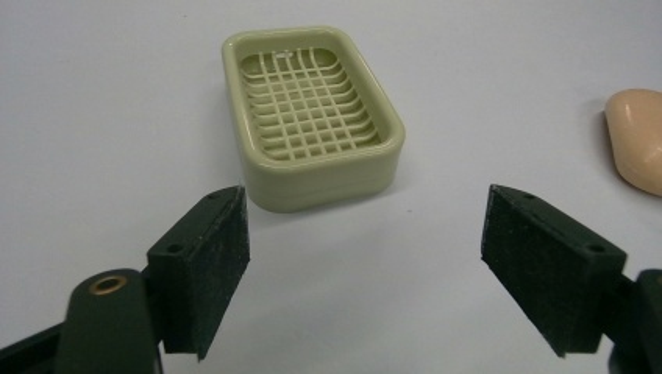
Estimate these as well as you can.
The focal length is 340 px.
The spot at pixel (28, 50) closer than the soap at (636, 141)? (Y/N)

N

Is the dish at (313, 114) farther from the camera than the spot at pixel (442, 332), or is it the other way around? Answer in a sentence.

The dish at (313, 114) is deeper.

What distance separates the spot at pixel (213, 296) from the camera? Tell me briefly.

Estimated at 7.5 centimetres.

depth from camera for the spot at pixel (292, 109)
Tell me briefly.

20.2 centimetres from the camera.

Compare the depth of the spot at pixel (200, 254) and the spot at pixel (97, 158). Which is farther? Answer in a sentence.

The spot at pixel (97, 158), it's more distant.

